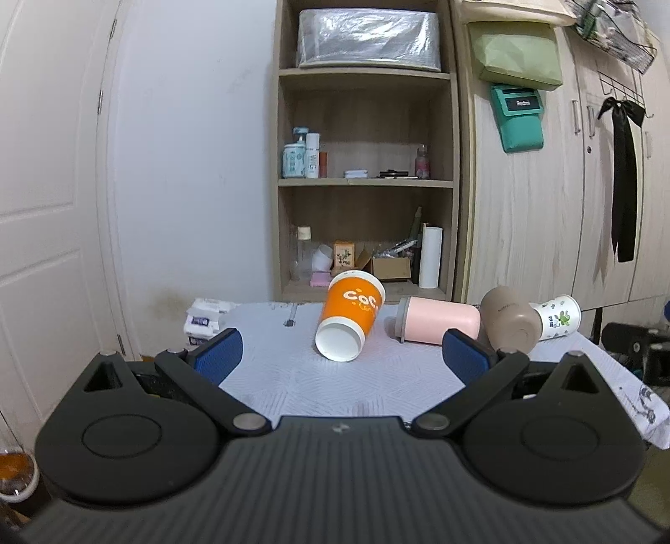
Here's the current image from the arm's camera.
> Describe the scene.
Several cups and cup-like containers sit on a table with a pale cloth, in front of a gripper with two black and blue fingers. Behind the table are open wooden shelves holding bottles, boxes and other small items. There is a white door on the left and pale cabinets with things hanging on them on the right.
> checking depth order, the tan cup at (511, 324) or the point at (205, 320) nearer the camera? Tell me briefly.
The tan cup, by the look of it.
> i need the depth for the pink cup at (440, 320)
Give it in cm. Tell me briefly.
Its depth is about 39.0 centimeters.
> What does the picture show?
A gripper faces a cloth-covered table with a few cups and containers on it, with shelves and cabinets behind.
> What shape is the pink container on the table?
Roughly cylindrical
